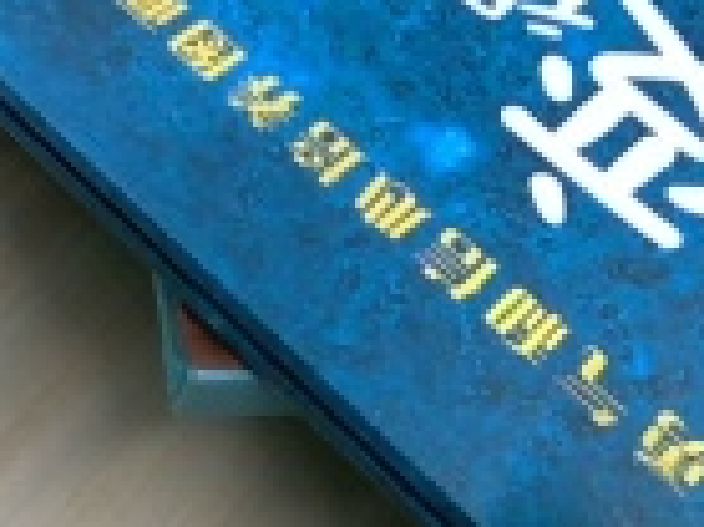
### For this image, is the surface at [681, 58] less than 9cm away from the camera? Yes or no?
No

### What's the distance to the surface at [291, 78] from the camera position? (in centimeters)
About 13.1cm from the camera.

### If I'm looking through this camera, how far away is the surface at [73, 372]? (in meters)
Maybe 0.148m.

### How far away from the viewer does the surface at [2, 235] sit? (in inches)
Around 6.1in.

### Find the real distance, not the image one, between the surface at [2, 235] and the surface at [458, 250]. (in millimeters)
approx 69mm

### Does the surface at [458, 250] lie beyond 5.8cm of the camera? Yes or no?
Yes

